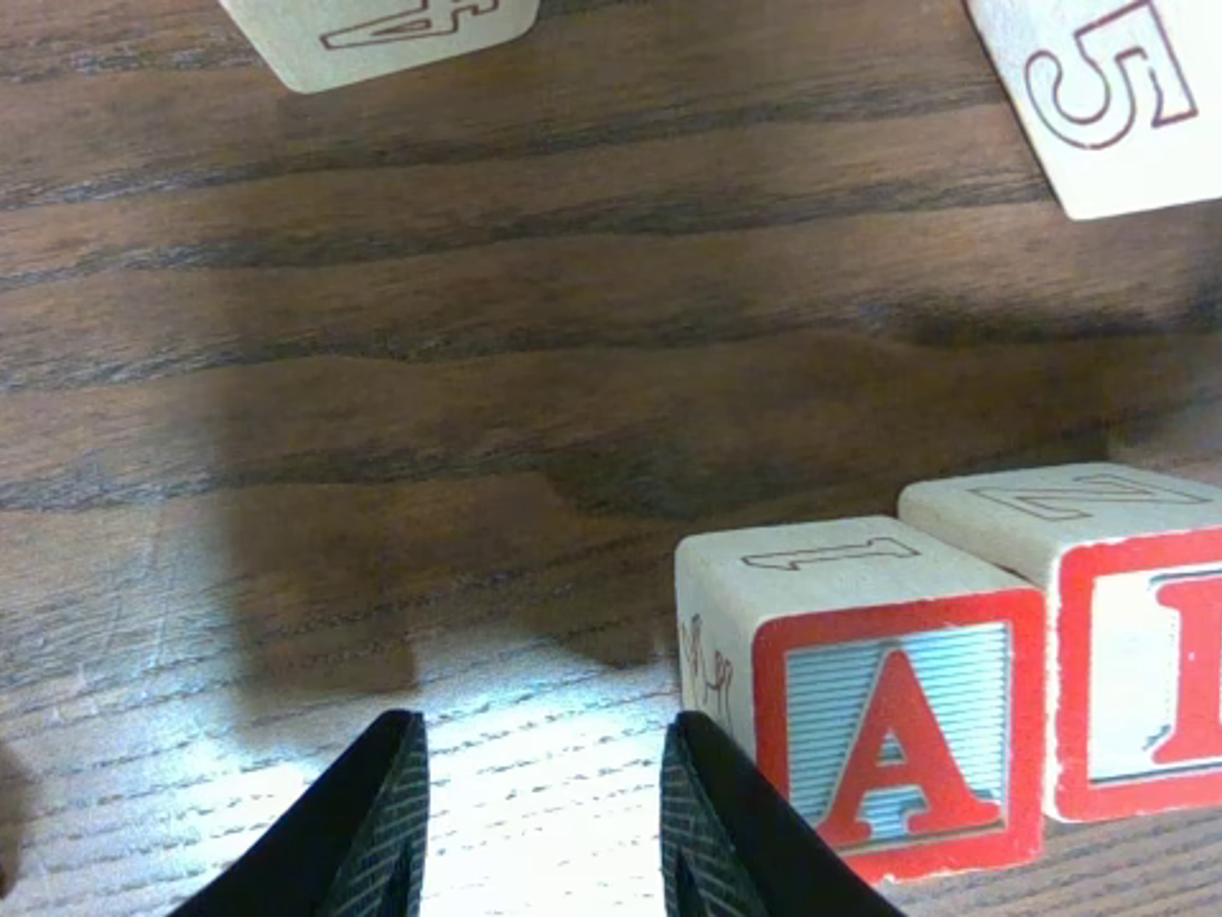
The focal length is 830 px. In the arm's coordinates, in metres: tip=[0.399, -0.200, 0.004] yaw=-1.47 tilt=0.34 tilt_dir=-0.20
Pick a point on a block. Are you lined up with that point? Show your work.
Block: pixel (864, 658)
Spot straight below the gripper: (520, 705)
Error right in the image: about 0.030 m
Error up in the image: about 0.017 m
Image right, in the arm's axes = (cos(yaw), sin(yaw)) = (cos(-1.47), sin(-1.47)) = (0.101, -0.995)
Image up, in the arm's axes = (-sin(yaw), cos(yaw)) = (0.995, 0.101)
Move = error right * image right + error up * image up = 0.030 * (0.101, -0.995) + 0.017 * (0.995, 0.101) = (0.020, -0.028) m
Goal = tip + move = (0.399, -0.200) + (0.020, -0.028) = (0.419, -0.228) m
Length of the move = sqrt(0.020^2 + (-0.028)^2) = 0.034 m
Lined up (within 0.02 m)? 0.034 >= 0.02, so no
